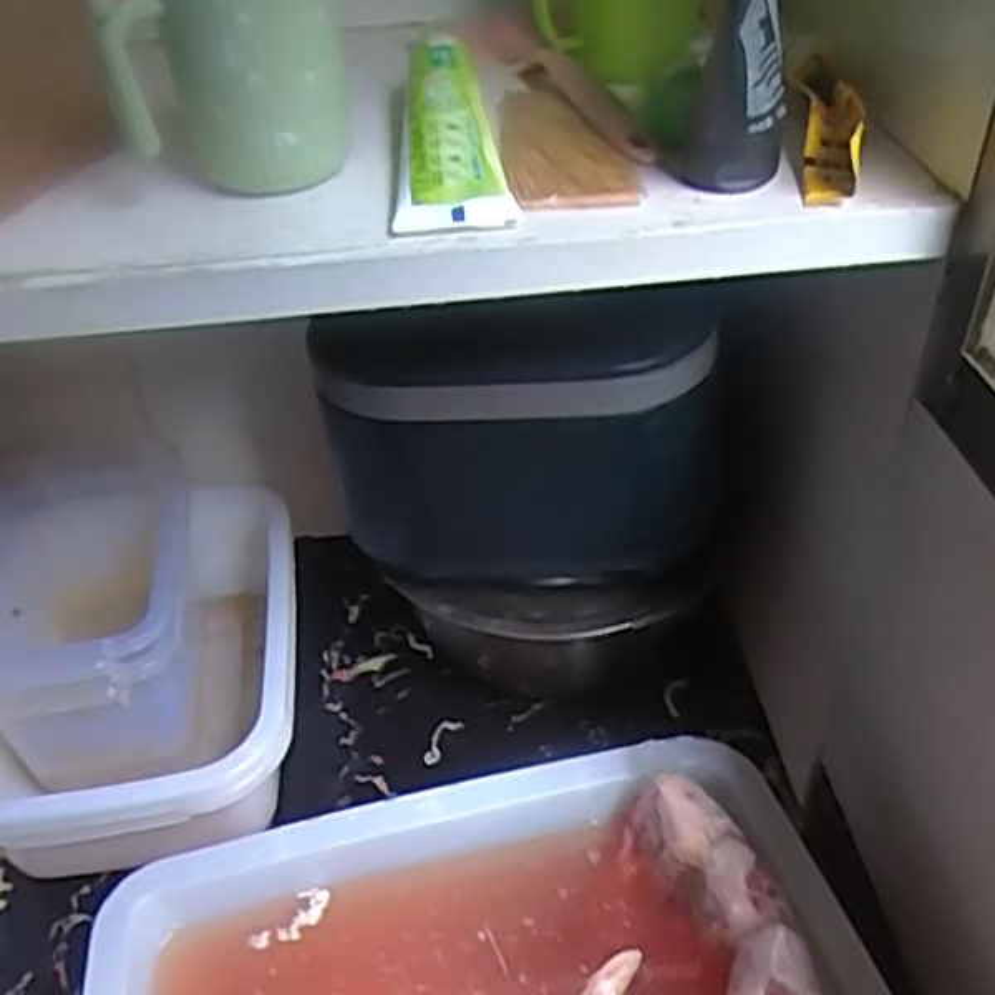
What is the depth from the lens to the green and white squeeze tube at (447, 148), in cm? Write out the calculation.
Edges: (441, 34), (456, 231)
Physical size across the line of sight ≈ 8.4 cm
Apparent size = √((456 - 441)² + (231 - 34)²) = 198 px
Focal length ≈ 980 px
Distance from the camera = focal length × physical size / apparent size = 980 × 8.4 / 198 = 41.6 cm
